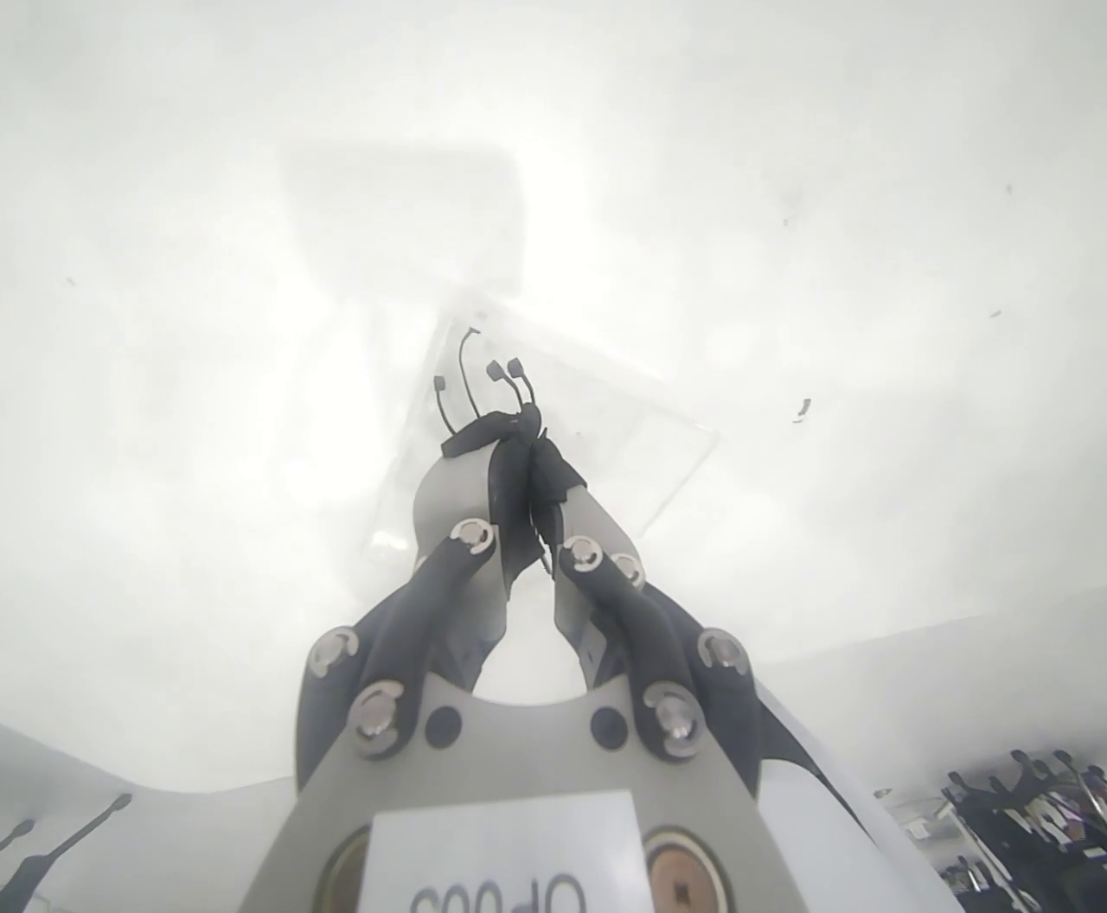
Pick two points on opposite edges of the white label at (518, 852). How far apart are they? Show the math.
Actual span ≈ 3.4 cm
Opposite edges: (368, 852), (643, 852)
Span in the image = 643 − 368 = 275 px
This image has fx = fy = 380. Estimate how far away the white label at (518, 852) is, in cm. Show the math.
Distance = focal length × actual span ÷ span in the image = 380 × 3.4 ÷ 275 = 4.7 cm
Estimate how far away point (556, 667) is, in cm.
25.5
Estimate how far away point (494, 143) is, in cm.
11.4
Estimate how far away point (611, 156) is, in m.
0.118
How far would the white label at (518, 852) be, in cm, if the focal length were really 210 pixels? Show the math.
Distance = focal length × actual span ÷ span in the image = 210 × 3.4 ÷ 275 = 2.6 cm
